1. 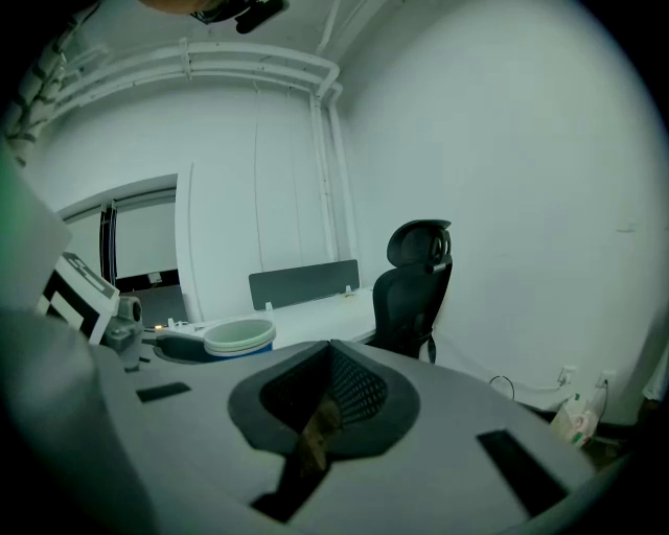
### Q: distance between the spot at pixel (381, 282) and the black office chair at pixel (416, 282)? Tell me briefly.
Roughly 18.4 cm in a straight line.

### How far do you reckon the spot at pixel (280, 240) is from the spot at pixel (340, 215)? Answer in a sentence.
I'd say 55.0 cm.

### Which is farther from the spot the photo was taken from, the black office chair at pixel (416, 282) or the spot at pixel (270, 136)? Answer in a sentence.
The farther one is the spot at pixel (270, 136).

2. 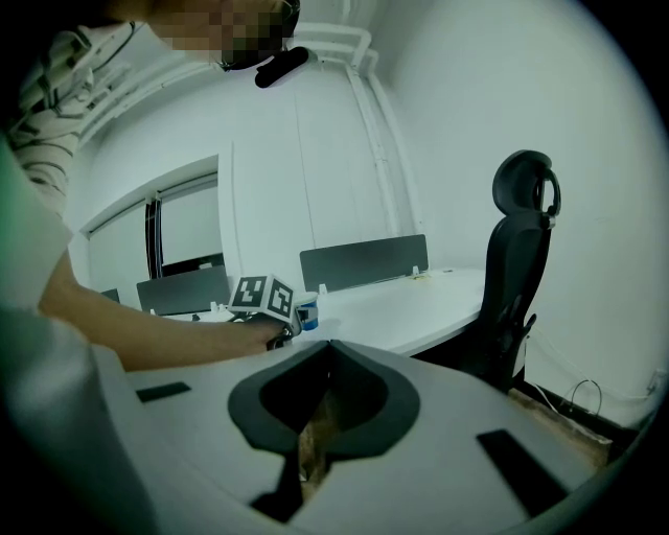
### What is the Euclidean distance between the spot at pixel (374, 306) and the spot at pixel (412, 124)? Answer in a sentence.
That's roughly 144.0 cm.

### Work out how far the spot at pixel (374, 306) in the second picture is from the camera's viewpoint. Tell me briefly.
Maybe 57.1 cm.

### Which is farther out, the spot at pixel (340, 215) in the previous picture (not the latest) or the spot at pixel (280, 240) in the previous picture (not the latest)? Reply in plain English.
The spot at pixel (340, 215) in the previous picture (not the latest), I'd say.

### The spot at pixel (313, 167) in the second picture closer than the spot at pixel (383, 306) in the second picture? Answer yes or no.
No.

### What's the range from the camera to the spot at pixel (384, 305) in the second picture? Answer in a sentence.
It's about 56.3 cm away.

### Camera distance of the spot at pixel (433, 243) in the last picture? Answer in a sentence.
The spot at pixel (433, 243) in the last picture sits about 101.1 cm away.

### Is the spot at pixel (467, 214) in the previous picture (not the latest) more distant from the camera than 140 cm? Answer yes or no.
No.

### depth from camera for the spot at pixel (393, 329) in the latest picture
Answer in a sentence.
The spot at pixel (393, 329) in the latest picture sits about 38.1 cm away.

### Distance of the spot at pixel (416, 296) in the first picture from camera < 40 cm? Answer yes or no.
No.

